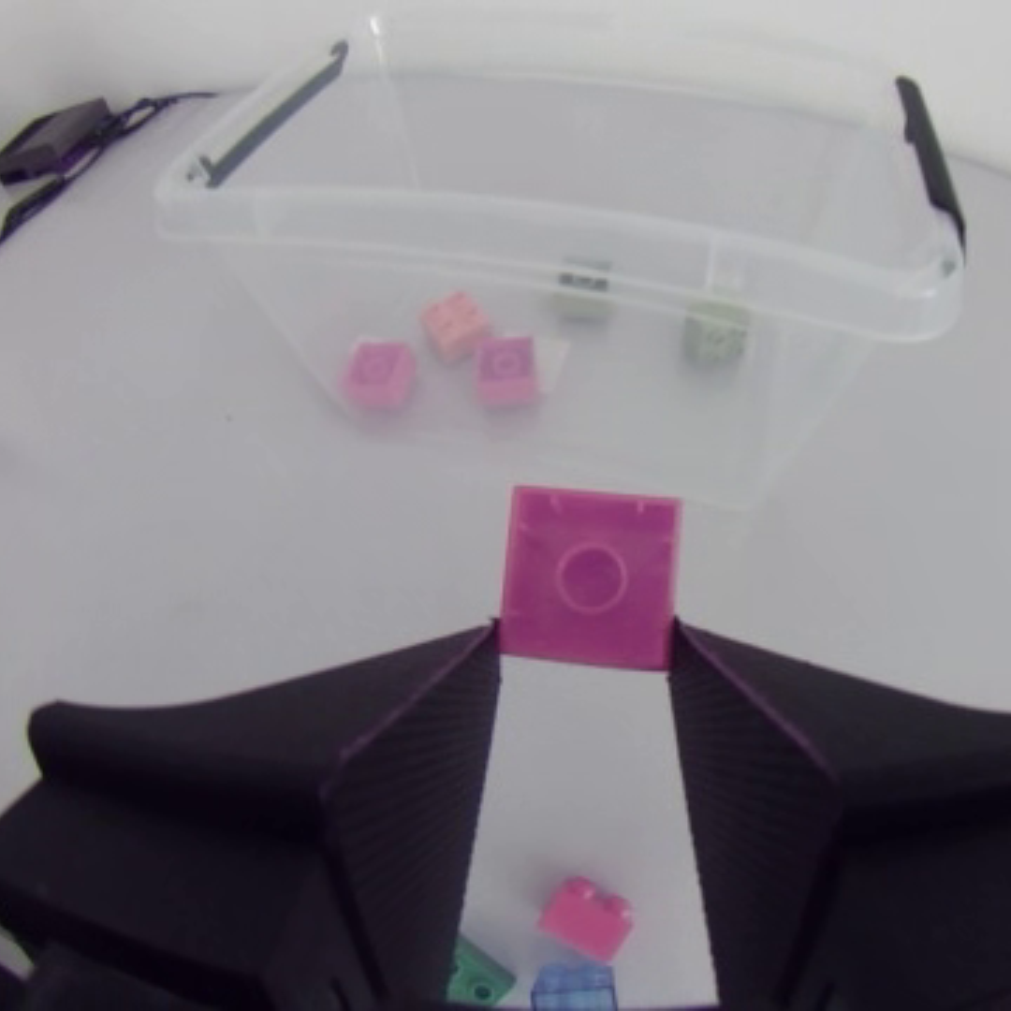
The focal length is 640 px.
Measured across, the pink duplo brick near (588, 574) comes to 0.03 metres.
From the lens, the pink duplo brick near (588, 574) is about 0.11 metres away.
